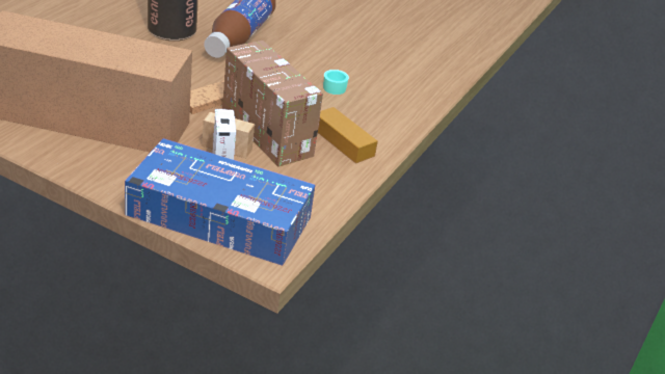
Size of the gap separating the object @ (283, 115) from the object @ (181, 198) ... 2.7 inches
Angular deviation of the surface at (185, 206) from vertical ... 1 degree
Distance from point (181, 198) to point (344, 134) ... 9.5 inches
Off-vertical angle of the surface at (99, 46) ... 90 degrees
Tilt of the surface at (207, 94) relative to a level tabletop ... 0 degrees
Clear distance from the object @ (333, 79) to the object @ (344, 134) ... 2.6 inches
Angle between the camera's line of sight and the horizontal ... 37 degrees
